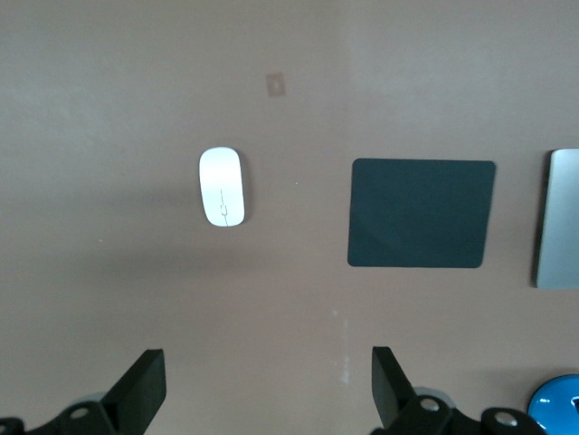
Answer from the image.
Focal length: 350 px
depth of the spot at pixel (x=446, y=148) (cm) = 48.8
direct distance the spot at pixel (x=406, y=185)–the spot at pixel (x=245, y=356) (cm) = 37.3
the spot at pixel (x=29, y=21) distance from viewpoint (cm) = 45.0
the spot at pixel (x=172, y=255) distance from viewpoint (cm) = 53.3
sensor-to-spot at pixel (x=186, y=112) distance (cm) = 47.9
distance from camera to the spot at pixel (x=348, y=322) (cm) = 56.0
